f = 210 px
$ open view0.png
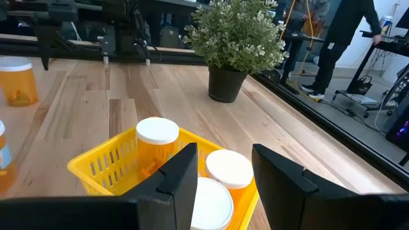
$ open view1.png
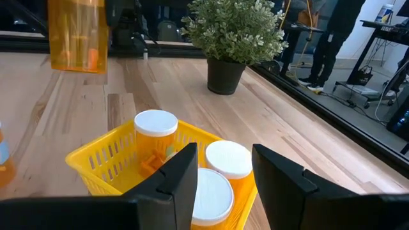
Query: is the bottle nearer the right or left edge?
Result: Left
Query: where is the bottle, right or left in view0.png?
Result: Left
